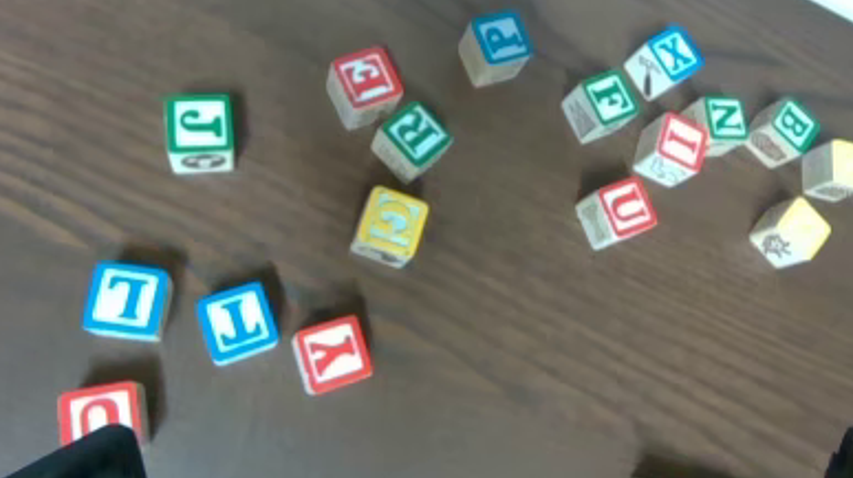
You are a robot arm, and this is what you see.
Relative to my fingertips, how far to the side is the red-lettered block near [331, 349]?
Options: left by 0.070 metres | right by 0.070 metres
left by 0.070 metres
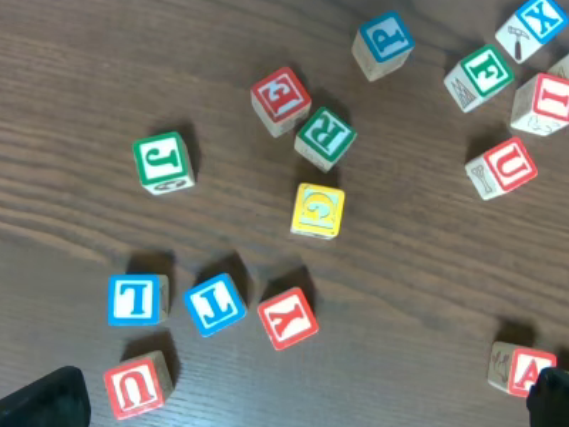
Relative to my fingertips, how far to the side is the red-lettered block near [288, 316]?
left by 0.010 metres
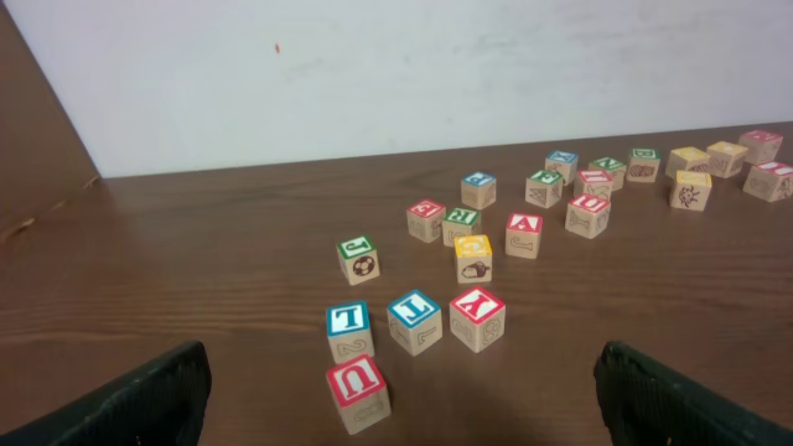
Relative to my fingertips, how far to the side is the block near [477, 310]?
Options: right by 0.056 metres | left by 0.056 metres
right by 0.056 metres
